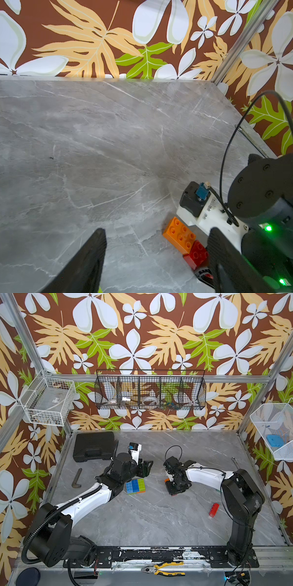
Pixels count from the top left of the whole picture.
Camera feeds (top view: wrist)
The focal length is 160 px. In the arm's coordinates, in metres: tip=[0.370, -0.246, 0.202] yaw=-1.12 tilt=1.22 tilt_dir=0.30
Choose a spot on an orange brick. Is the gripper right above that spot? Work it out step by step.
Orange brick: pixel (180, 235)
Going straight down, the gripper lands at: (106, 273)
Offset right in the image ≈ 0.107 m
Offset up in the image ≈ 0.049 m
Image right, in the arm's axes = (cos(yaw), sin(yaw)) = (cos(-1.12), sin(-1.12)) = (0.436, -0.900)
Image up, in the arm's axes = (-sin(yaw), cos(yaw)) = (0.900, 0.436)
Move = offset right × image right + offset up × image up = 0.107 × (0.436, -0.900) + 0.049 × (0.900, 0.436) = (0.091, -0.075) m
Target = tip + move = (0.370, -0.246) + (0.091, -0.075) = (0.461, -0.321) m
Distance to move = √(0.091² + (-0.075)²) = 0.118 m
Lined up (within 0.02 m)? 0.118 ≥ 0.02, so no
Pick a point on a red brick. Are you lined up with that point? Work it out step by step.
Red brick: pixel (197, 255)
Going straight down, the gripper lands at: (106, 273)
Offset right in the image ≈ 0.139 m
Offset up in the image ≈ 0.025 m
Image right, in the arm's axes = (cos(yaw), sin(yaw)) = (cos(-1.12), sin(-1.12)) = (0.436, -0.900)
Image up, in the arm's axes = (-sin(yaw), cos(yaw)) = (0.900, 0.436)
Move = offset right × image right + offset up × image up = 0.139 × (0.436, -0.900) + 0.025 × (0.900, 0.436) = (0.083, -0.114) m
Target = tip + move = (0.370, -0.246) + (0.083, -0.114) = (0.453, -0.360) m
Distance to move = √(0.083² + (-0.114)²) = 0.141 m
Lined up (within 0.02 m)? 0.141 ≥ 0.02, so no
